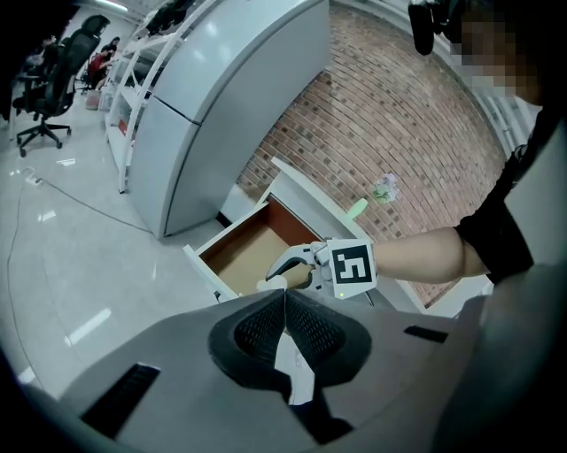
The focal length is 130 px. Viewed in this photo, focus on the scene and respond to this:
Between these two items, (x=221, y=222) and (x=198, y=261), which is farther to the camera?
(x=221, y=222)

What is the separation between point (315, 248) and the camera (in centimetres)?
23.4

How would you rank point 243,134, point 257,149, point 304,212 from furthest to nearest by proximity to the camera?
point 257,149 → point 243,134 → point 304,212

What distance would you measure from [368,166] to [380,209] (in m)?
0.312

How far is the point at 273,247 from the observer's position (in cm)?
50.1

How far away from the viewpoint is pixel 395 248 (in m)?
0.224

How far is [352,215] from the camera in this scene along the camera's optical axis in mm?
724

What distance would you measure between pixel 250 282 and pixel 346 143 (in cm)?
98.4

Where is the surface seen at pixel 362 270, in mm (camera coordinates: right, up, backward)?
(111, -63, -168)

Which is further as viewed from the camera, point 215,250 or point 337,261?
point 215,250

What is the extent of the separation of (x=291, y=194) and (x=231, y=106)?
489 millimetres

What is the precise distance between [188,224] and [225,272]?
702 mm

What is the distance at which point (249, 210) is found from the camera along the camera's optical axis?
105.4cm

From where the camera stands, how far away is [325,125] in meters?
0.770

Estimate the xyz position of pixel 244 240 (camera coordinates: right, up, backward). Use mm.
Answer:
(-136, -51, -456)

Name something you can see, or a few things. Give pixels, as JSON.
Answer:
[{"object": "brick wall", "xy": [389, 115]}]

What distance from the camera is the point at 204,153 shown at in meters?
0.536

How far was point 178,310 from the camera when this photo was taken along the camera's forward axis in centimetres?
51.7
